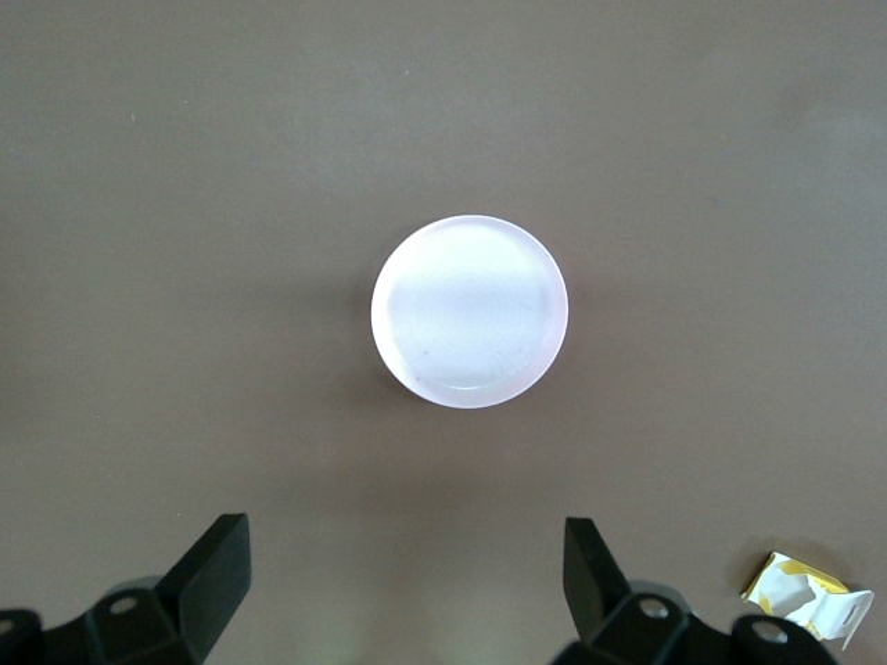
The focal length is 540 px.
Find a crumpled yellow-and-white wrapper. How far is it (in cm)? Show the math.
Pixel: (805, 592)
Opposite edges: (755, 578), (861, 622)
Apparent span = sqrt((861 - 755)**2 + (622 - 578)**2) = 115 px
Actual span ~ 13.8 cm
Depth = focal length * actual span / apparent span = 540 * 13.8 / 115 = 64.8 cm
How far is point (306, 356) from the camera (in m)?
0.53
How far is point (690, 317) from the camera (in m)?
0.54
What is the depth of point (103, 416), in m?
0.53
